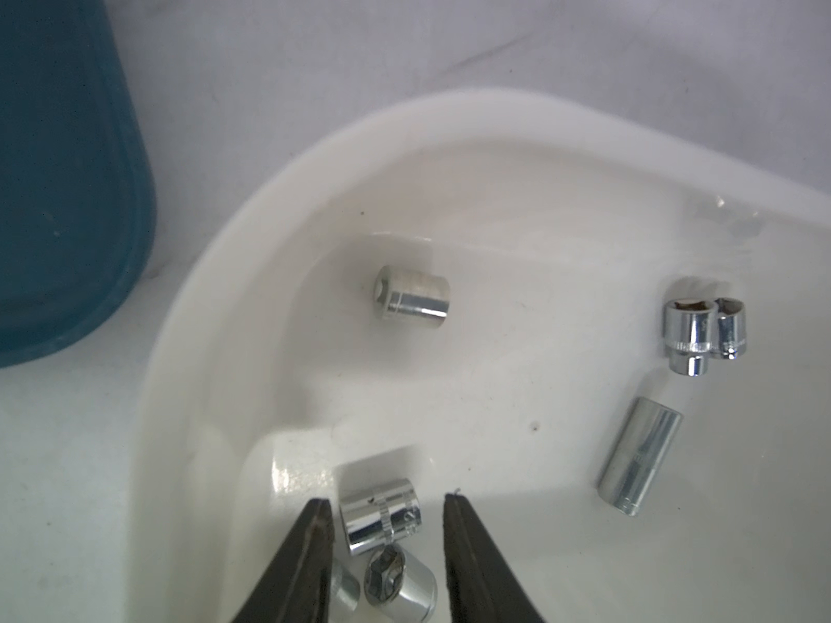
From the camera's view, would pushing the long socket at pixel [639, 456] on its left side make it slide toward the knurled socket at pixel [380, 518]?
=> no
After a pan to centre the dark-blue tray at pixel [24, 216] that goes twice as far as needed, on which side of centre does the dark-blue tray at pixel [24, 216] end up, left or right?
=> right
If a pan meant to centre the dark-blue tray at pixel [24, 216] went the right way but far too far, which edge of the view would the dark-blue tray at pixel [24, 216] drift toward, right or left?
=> right
